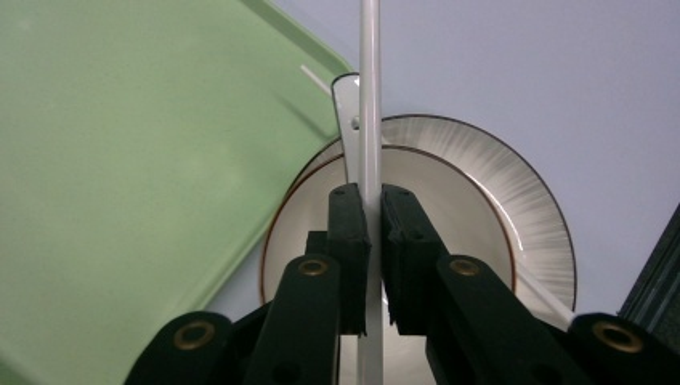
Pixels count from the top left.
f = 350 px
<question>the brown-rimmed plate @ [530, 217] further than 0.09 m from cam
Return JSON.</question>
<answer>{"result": true}</answer>
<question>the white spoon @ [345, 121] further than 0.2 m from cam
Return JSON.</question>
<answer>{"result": false}</answer>
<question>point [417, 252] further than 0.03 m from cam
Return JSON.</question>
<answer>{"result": true}</answer>
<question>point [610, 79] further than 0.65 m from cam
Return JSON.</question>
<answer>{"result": false}</answer>
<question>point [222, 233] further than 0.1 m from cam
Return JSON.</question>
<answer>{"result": true}</answer>
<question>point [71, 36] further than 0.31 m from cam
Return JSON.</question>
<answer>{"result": false}</answer>
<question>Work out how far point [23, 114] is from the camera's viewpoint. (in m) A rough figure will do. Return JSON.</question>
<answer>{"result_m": 0.21}</answer>
